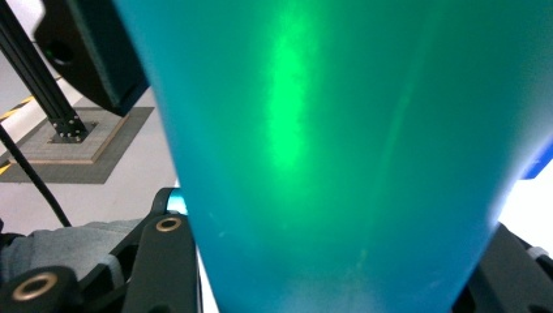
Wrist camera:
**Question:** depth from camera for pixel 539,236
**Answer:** Estimated at 24.7 cm.

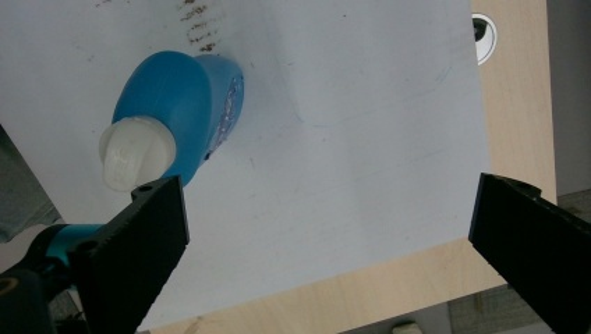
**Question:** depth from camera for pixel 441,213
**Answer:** Estimated at 37.6 cm.

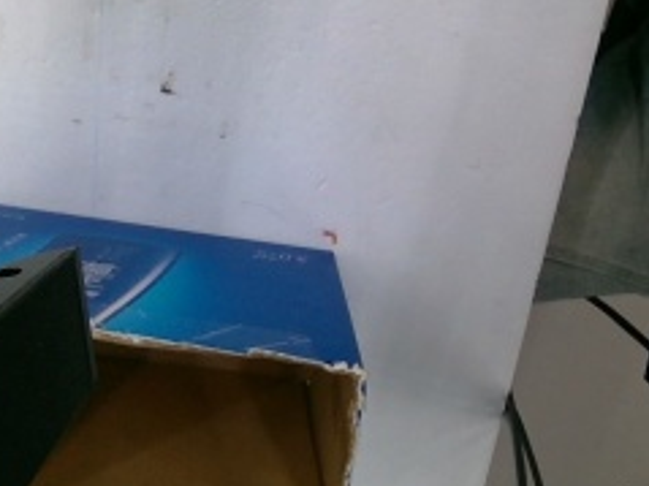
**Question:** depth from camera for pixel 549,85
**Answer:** Estimated at 37.0 cm.

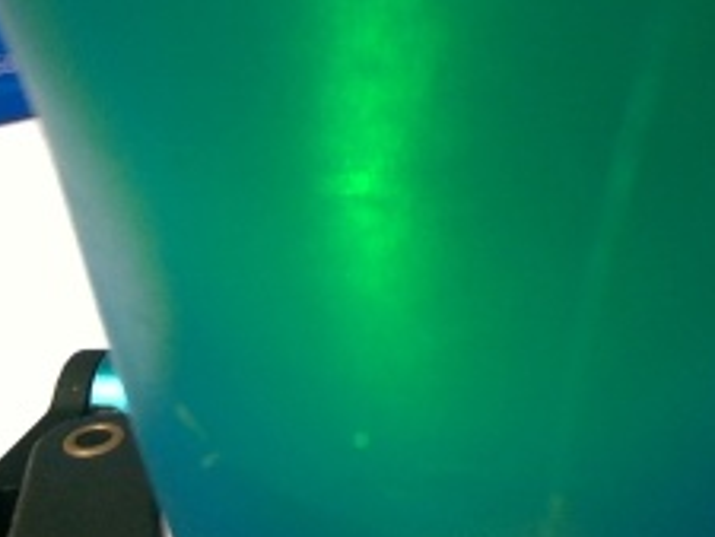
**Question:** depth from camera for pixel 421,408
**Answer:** Estimated at 5.0 cm.

